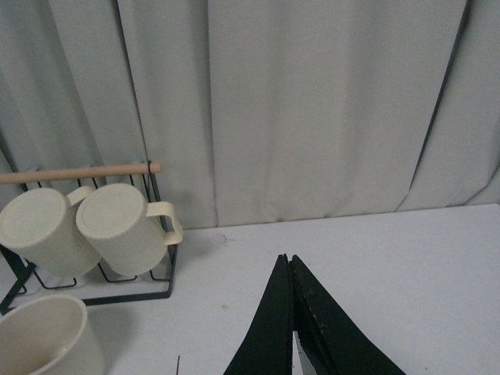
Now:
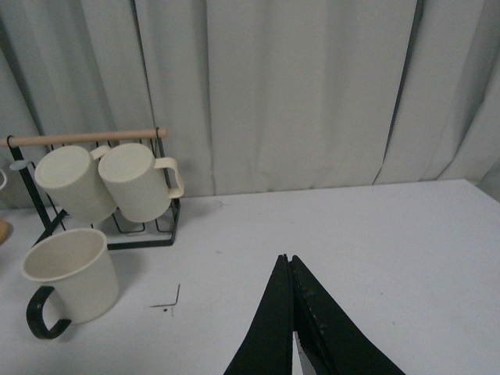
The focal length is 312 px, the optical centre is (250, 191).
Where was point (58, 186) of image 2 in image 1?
[25, 244]
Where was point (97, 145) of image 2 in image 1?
[78, 183]
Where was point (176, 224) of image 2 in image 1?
[173, 269]
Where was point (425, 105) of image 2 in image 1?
[463, 127]
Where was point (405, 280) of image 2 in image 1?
[451, 345]
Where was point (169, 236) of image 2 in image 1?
[166, 285]
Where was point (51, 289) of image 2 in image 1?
out of view
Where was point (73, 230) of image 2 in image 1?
[45, 298]
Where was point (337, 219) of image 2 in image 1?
[360, 257]
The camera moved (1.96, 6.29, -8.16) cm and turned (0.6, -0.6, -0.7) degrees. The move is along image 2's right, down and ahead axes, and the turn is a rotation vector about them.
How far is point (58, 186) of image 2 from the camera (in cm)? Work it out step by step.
Match in image 1: (25, 244)
Lens distortion: small
With the camera's turn undone = (25, 244) rotated by (-0.6, 0.6, 0.7) degrees = (29, 244)
Parallax in y = 244 - 186 = 58 px
Pixels from centre = 244 - 191 = 53 px
Depth = (focal length * move down - pixels from centre * move ahead) / parallax = (312 * 6.29 - 53 * (-8.16)) / 58 = (1962.48 - (-432.48)) / 58 = 2394.96 / 58 = 41.3 cm
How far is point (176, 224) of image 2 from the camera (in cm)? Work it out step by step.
Match in image 1: (173, 269)
Lens distortion: small
With the camera's turn undone = (173, 269) rotated by (-0.6, 0.6, 0.7) degrees = (175, 271)
Parallax in y = 271 - 224 = 47 px
Pixels from centre = 271 - 191 = 80 px
Depth = (focal length * move down - pixels from centre * move ahead) / parallax = (312 * 6.29 - 80 * (-8.16)) / 47 = (1962.48 - (-652.8)) / 47 = 2615.28 / 47 = 55.6 cm
